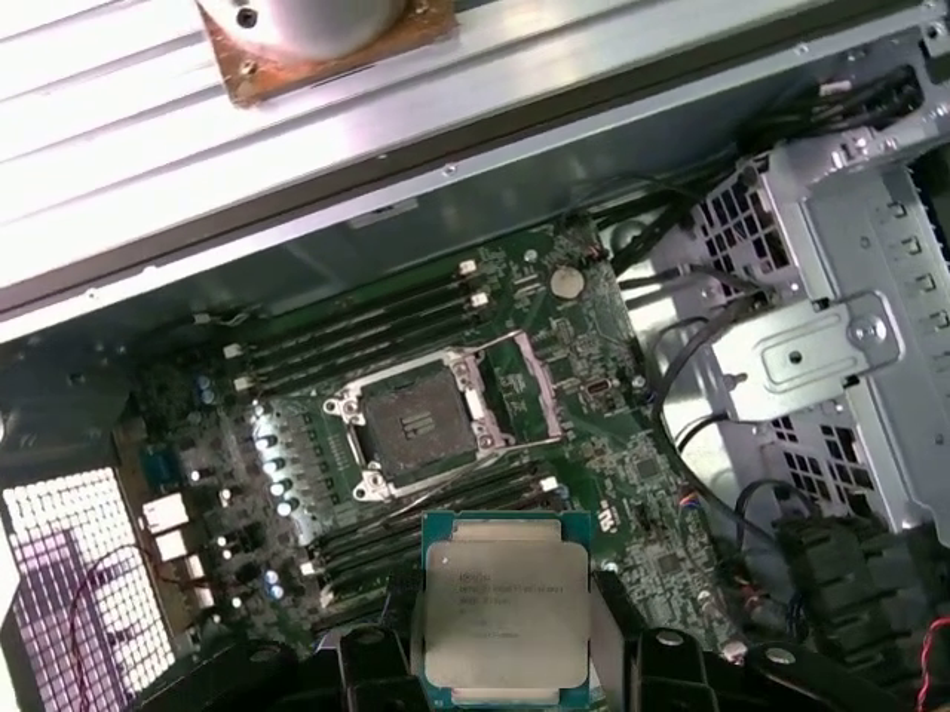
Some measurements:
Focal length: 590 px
Ignore everything else; how wide is the dark square at (x=417, y=422)?
A) 59 millimeters
B) 17 millimeters
C) 112 millimeters
D) 31 millimeters
A
The dark square at (x=417, y=422) and the motherboard at (x=469, y=381): distance?
A) 26 millimeters
B) 40 millimeters
C) 62 millimeters
D) 96 millimeters
B
Distance of the dark square at (x=417, y=422) from the lens?
A) 904 millimeters
B) 357 millimeters
C) 568 millimeters
D) 1439 millimeters
B
